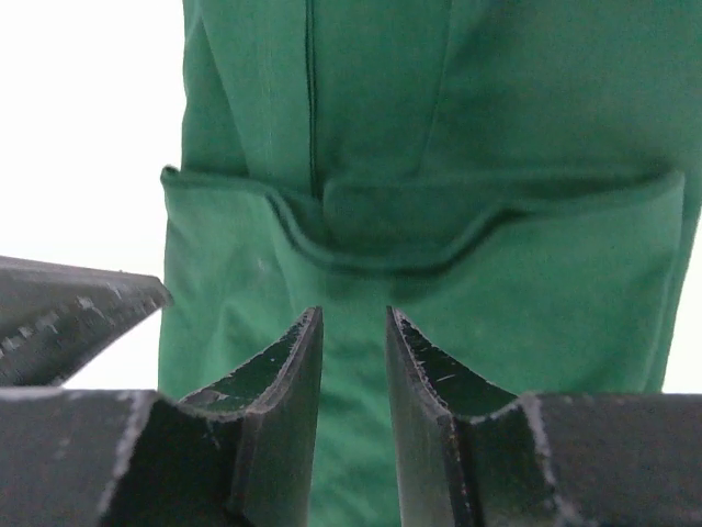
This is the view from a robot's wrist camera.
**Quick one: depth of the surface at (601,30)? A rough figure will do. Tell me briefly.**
From the lens, the surface at (601,30) is about 16 cm away.

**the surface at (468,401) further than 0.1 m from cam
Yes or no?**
no

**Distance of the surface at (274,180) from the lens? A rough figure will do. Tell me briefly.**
The z-distance from the camera to the surface at (274,180) is 22 cm.

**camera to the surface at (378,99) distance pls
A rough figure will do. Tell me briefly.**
The surface at (378,99) sits 20 cm from the camera.

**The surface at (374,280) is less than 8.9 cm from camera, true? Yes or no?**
no

